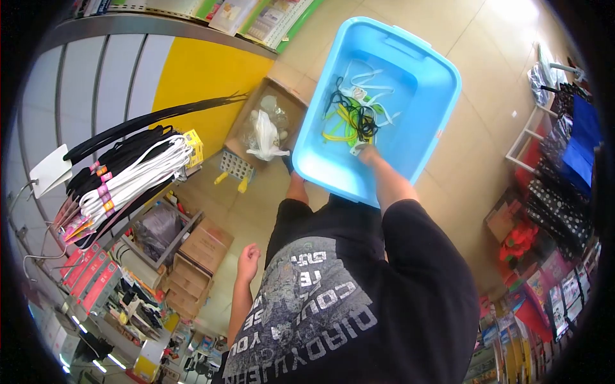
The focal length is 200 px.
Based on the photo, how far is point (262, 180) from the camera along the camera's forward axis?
53.90 inches

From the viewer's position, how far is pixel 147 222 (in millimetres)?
1414

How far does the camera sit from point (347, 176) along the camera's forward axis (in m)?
0.640

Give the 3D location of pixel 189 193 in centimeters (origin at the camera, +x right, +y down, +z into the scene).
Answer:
(-115.7, 1.4, 168.0)

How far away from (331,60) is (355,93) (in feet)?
0.872

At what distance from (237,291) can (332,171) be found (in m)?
0.489

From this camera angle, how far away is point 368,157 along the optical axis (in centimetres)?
59.6

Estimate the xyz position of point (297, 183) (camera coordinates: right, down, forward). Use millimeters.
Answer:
(-60, -56, 1175)

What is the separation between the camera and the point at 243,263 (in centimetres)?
55.0

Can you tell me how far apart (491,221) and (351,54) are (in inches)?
74.94

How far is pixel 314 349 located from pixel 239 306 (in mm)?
402

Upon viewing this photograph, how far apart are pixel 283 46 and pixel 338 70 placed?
21.17 inches

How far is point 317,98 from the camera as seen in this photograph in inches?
17.06

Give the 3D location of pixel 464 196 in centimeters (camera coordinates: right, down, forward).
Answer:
(174.4, 4.7, 165.4)

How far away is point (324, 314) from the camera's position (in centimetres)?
20.7

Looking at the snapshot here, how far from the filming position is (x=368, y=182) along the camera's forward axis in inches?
24.65

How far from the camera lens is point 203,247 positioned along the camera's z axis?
1.586 metres

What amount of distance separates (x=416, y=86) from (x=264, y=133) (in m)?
0.798
